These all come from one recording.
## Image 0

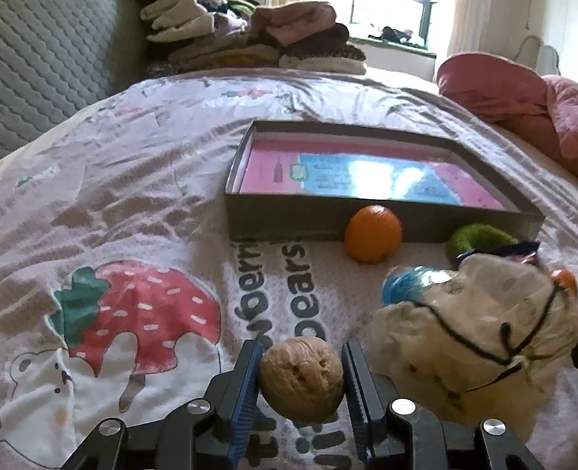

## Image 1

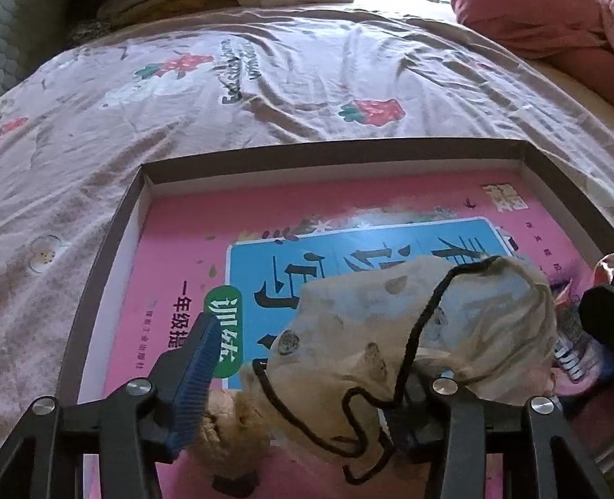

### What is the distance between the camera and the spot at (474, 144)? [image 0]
It's about 50.0 centimetres away.

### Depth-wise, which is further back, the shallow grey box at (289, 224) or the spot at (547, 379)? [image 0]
It would be the shallow grey box at (289, 224).

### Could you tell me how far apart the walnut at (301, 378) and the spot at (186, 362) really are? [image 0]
7.1 centimetres

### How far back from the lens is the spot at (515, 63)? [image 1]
Estimated at 42.5 centimetres.

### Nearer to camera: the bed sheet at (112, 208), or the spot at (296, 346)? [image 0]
The spot at (296, 346) is the nearer one.

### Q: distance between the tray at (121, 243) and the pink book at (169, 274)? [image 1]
Approximately 3.4 centimetres.

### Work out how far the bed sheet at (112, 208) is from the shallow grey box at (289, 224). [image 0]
I get 17.5 centimetres.

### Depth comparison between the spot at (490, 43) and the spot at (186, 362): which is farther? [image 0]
Looks like the spot at (490, 43).

